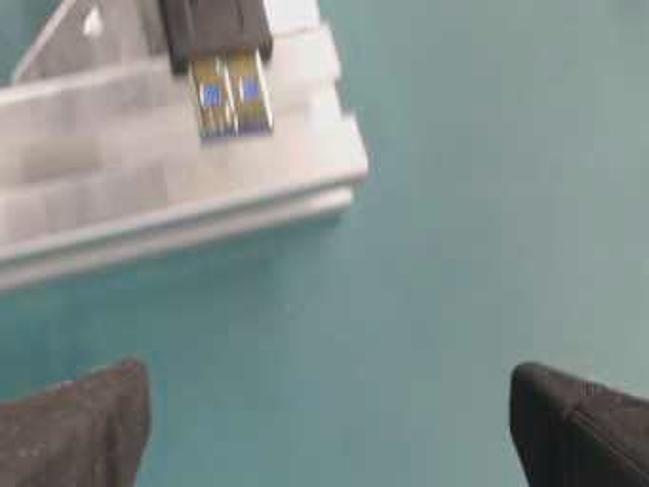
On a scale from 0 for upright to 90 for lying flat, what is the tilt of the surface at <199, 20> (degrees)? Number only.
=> 86
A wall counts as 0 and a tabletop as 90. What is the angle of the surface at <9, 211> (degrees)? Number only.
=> 88
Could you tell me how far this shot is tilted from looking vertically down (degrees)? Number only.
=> 17
